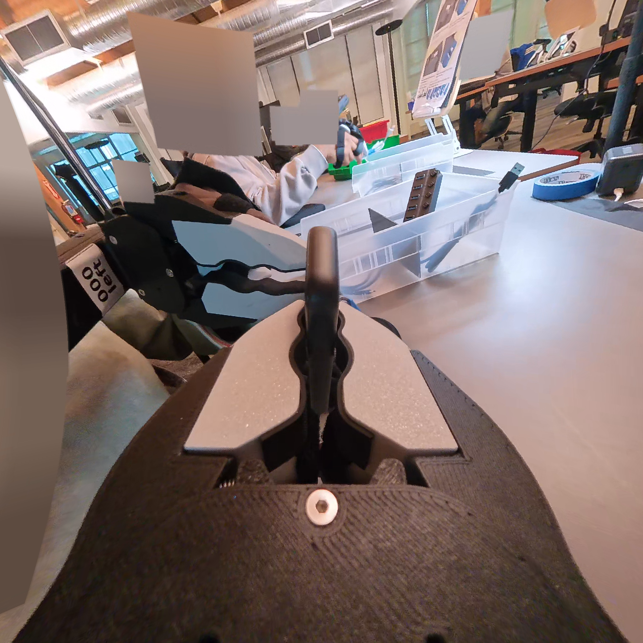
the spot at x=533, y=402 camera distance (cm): 23
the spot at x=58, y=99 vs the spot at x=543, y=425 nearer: spot at x=543, y=425
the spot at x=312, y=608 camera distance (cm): 4
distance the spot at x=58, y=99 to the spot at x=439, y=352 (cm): 699
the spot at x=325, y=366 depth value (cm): 12
